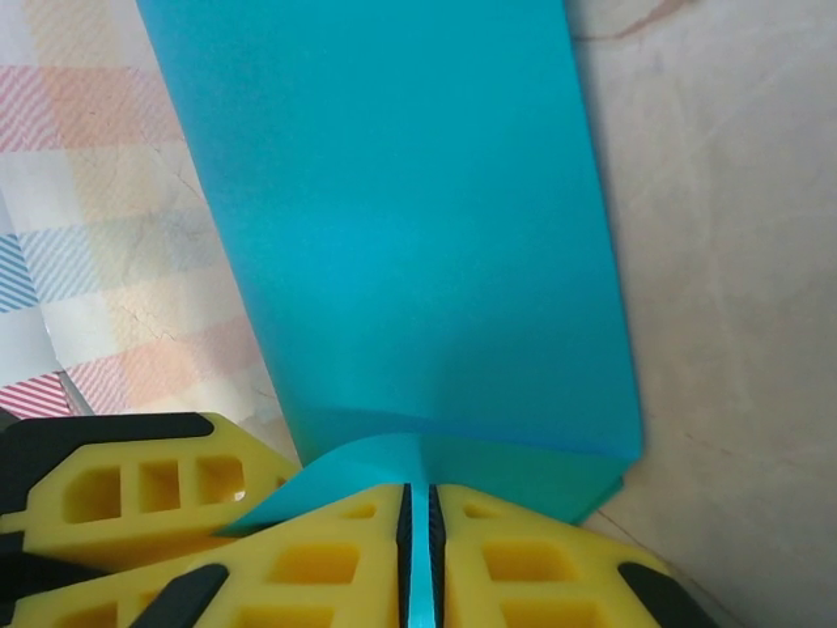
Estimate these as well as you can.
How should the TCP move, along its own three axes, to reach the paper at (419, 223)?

Left: 1 millimetre, up: 51 millimetres and forward: 8 millimetres

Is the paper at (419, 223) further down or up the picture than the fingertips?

Up

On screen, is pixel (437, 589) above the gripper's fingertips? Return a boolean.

False

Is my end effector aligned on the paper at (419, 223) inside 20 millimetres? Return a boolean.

False

